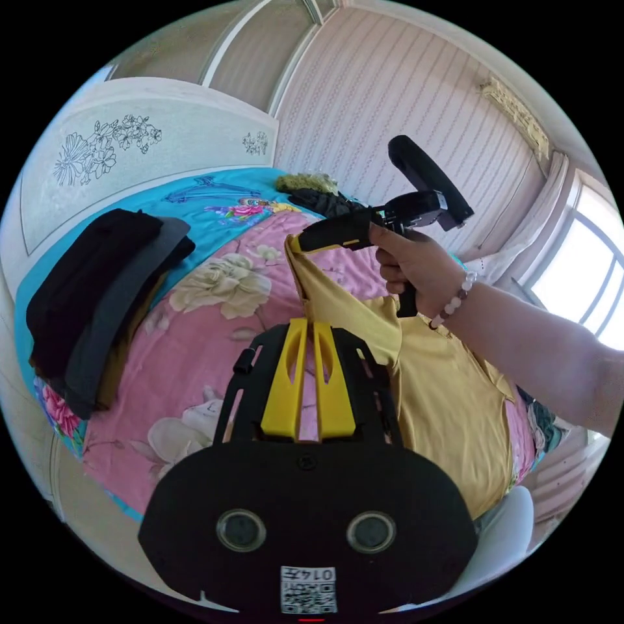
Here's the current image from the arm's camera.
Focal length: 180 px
- pixel (171, 333) z-depth: 20.9 cm
- distance camera to pixel (224, 350): 22.5 cm
- pixel (361, 392)-to-pixel (303, 223) depth gap: 55.6 cm
